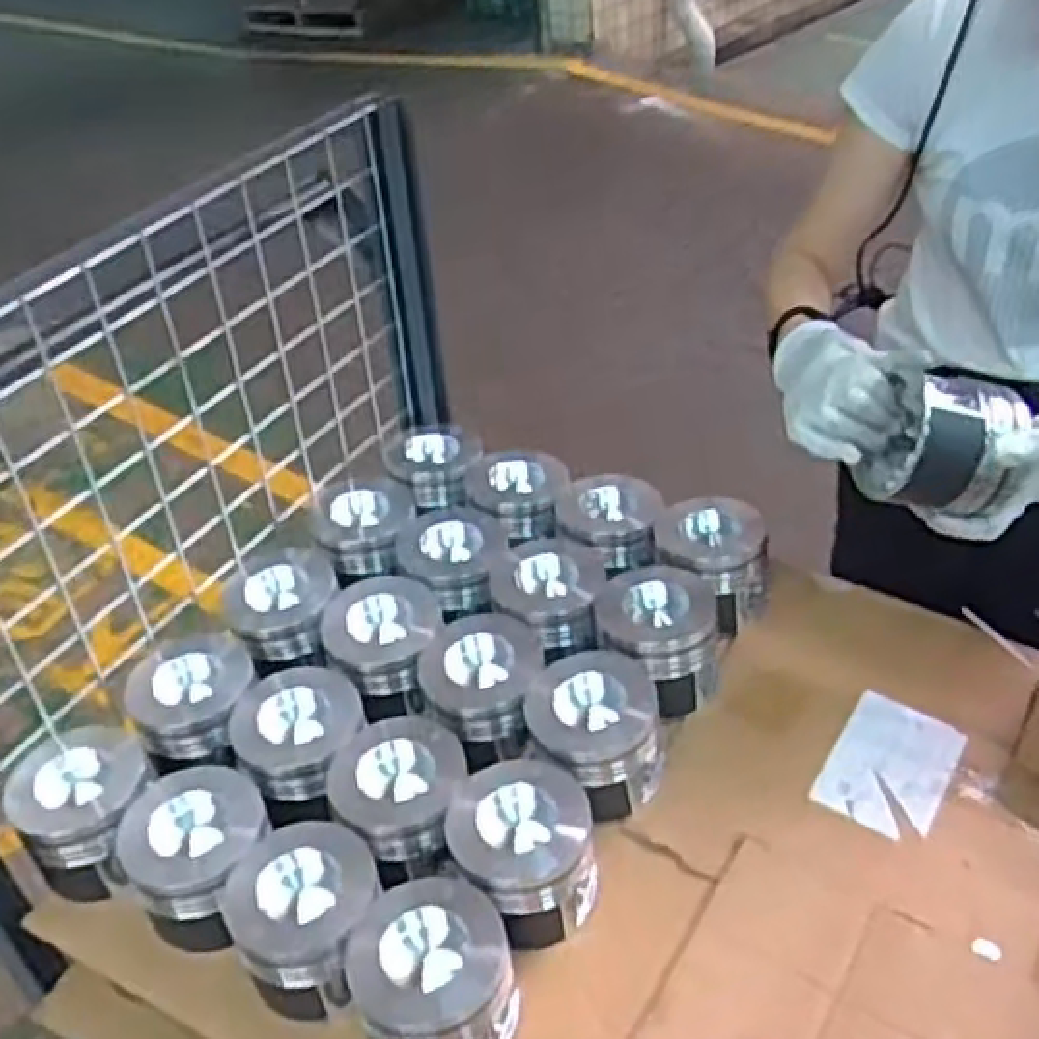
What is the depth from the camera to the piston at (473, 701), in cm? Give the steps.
Opposite edges: (479, 613), (479, 769)
Physical size parallel to the image plane ≈ 14.4 cm
Size in the image = 769 - 613 = 156 px
Focal length ≈ 1120 px
Depth = focal length * physical size / size in the image = 1120 * 14.4 / 156 = 103.4 cm
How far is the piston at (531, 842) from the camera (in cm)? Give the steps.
Opposite edges: (521, 758), (521, 949)
Physical size parallel to the image plane ≈ 15.4 cm
Size in the image = 949 - 758 = 191 px
Depth = focal length * physical size / size in the image = 1120 * 15.4 / 191 = 90.3 cm
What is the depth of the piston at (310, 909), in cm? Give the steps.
Opposite edges: (306, 821), (306, 1022)
Physical size parallel to the image plane ≈ 15.6 cm
Size in the image = 1022 - 821 = 201 px
Depth = focal length * physical size / size in the image = 1120 * 15.6 / 201 = 86.9 cm
